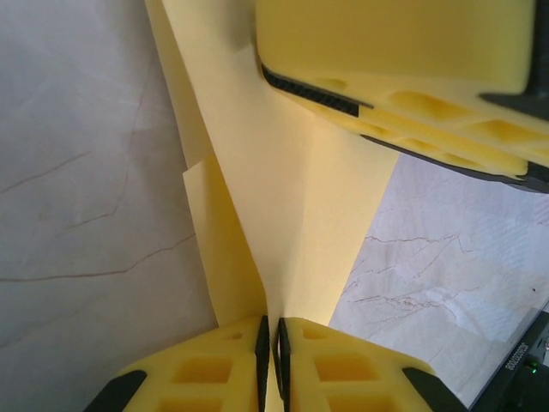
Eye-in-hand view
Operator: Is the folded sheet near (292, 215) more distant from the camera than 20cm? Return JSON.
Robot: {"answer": false}
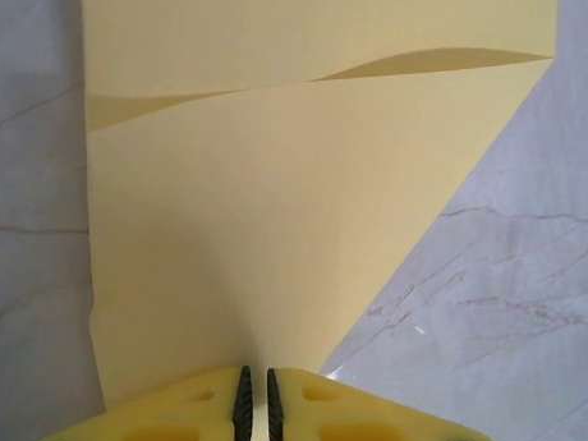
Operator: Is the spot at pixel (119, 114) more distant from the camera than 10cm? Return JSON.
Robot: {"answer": false}
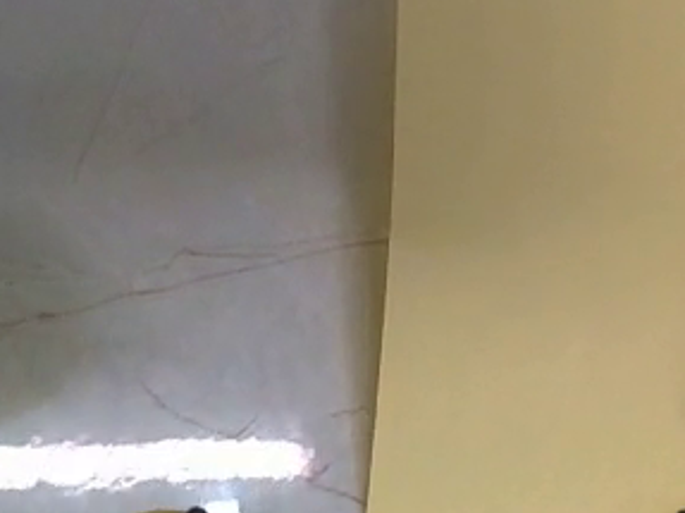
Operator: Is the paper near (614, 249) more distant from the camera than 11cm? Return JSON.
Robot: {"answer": true}
